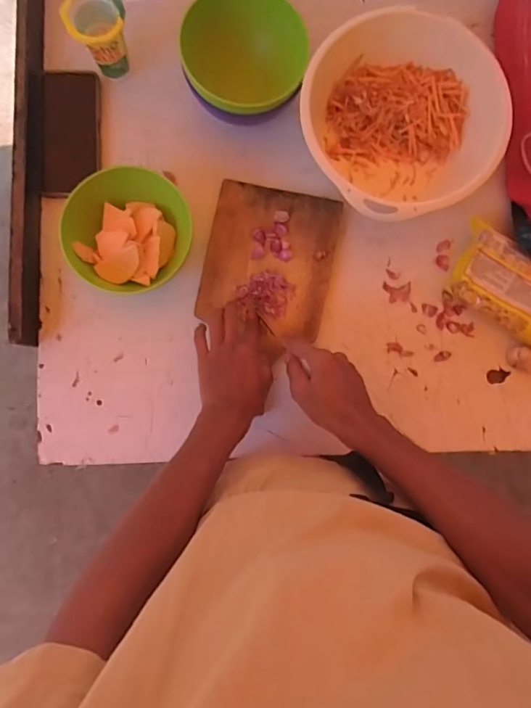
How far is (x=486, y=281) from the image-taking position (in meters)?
0.606

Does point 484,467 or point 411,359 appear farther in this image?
point 484,467

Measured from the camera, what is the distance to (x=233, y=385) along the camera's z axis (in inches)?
20.72

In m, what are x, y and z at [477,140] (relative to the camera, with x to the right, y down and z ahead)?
(0.264, -0.266, 0.600)

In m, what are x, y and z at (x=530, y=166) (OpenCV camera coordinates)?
(0.337, -0.238, 0.612)

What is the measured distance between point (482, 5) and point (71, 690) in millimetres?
881

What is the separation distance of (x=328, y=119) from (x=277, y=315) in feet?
0.896

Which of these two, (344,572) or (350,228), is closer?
(344,572)

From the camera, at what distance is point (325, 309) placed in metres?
0.638

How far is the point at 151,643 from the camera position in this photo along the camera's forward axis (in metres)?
0.255

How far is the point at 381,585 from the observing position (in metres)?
0.296

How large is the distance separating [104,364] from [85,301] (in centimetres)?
8.6

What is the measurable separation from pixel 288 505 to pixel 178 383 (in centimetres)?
28.8

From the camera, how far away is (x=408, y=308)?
25.26 inches

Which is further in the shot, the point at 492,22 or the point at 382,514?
the point at 492,22

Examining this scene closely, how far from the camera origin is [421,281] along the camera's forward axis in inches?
25.33

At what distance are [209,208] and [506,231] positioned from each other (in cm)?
39.1

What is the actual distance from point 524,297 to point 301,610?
0.498 meters

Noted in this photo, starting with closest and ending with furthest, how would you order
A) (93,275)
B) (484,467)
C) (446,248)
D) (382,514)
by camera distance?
(382,514), (93,275), (446,248), (484,467)

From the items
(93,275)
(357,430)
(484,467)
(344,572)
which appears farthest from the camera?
(484,467)

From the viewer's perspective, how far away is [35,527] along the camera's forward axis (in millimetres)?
1339

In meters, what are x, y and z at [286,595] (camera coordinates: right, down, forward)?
(0.012, 0.139, 0.278)

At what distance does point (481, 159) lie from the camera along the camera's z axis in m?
0.588
